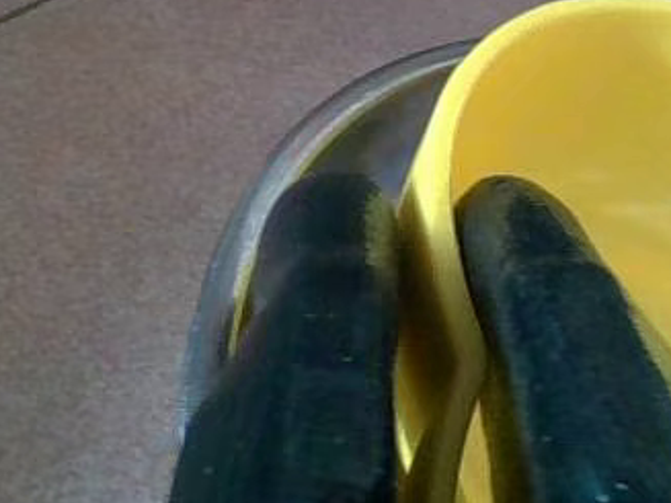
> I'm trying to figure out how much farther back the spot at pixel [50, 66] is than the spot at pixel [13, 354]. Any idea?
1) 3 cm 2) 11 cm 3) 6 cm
1)
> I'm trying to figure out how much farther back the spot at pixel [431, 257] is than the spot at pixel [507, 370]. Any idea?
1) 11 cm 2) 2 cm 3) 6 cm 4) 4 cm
2)
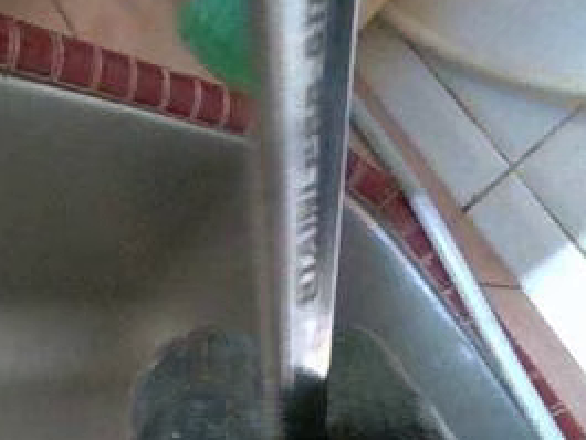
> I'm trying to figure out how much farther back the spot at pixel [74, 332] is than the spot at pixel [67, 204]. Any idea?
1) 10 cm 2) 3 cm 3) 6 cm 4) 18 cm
3)
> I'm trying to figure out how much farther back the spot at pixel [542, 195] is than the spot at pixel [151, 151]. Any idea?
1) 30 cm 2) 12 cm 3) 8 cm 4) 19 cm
2)
